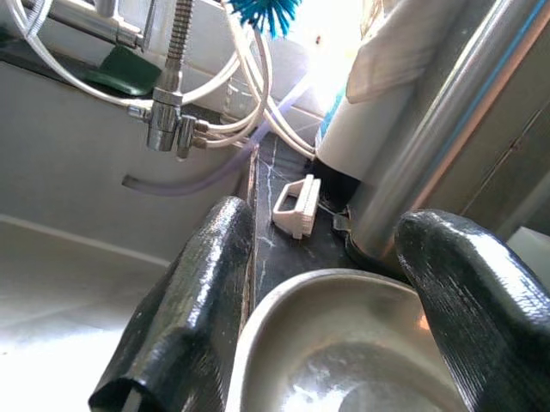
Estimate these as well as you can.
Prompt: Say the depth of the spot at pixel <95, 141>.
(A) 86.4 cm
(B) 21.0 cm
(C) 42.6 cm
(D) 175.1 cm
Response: C

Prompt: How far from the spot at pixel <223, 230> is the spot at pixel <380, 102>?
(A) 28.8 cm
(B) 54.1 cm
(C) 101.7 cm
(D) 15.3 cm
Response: A

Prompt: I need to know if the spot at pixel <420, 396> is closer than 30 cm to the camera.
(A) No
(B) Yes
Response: B

